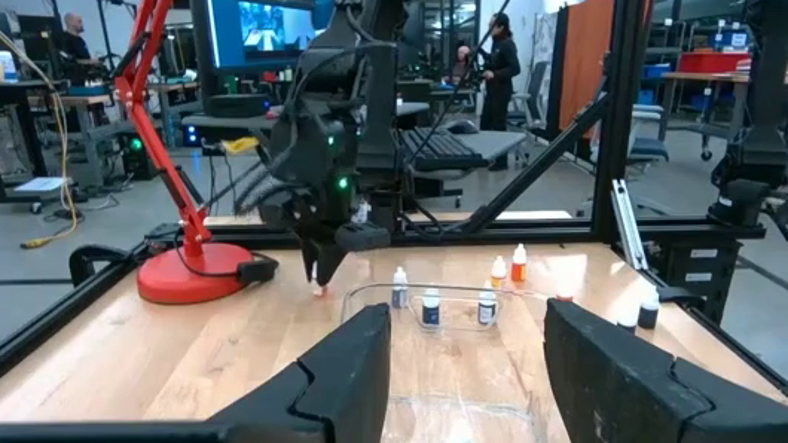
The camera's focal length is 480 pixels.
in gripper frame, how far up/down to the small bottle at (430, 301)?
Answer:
7.9 inches down
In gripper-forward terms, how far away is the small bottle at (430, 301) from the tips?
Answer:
Approximately 14.9 inches
